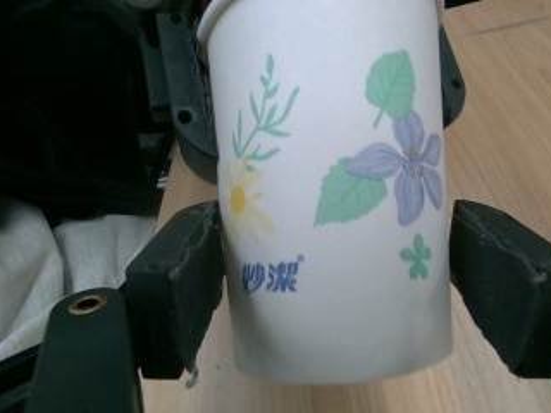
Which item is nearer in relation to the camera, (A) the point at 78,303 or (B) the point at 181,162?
(A) the point at 78,303

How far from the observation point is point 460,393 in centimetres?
17.3

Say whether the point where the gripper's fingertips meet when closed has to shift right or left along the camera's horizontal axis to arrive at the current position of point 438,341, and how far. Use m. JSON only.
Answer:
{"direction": "right", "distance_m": 0.017}

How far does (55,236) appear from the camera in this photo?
316 millimetres

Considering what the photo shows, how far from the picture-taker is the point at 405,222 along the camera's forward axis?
0.071 meters

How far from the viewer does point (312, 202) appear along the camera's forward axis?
0.071m

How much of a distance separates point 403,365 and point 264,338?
0.029 m

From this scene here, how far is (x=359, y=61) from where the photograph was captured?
71mm

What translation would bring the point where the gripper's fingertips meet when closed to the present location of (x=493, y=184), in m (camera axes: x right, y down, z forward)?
(0.132, -0.021, 0.134)

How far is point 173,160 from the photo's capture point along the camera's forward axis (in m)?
0.359

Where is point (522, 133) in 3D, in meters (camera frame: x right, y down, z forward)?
(0.188, -0.056, 0.268)

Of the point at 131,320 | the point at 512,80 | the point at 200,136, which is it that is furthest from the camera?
the point at 512,80

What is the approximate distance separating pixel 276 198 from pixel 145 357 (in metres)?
0.038

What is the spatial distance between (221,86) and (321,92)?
25 millimetres

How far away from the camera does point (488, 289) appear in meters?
0.073

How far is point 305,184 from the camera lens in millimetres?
72

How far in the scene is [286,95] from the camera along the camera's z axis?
0.239 feet

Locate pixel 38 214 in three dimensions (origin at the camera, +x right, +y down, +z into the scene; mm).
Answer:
(-179, 6, 298)

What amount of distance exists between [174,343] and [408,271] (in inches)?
1.81

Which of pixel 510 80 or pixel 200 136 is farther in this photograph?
pixel 510 80

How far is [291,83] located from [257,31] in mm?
13

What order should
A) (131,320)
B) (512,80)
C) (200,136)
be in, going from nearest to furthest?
1. (131,320)
2. (200,136)
3. (512,80)

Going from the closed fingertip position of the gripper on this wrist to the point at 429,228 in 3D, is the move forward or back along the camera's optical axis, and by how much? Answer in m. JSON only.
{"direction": "back", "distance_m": 0.038}

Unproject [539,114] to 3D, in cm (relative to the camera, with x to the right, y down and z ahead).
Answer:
(20.8, -7.3, 27.6)

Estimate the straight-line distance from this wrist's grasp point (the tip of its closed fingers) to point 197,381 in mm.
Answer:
151
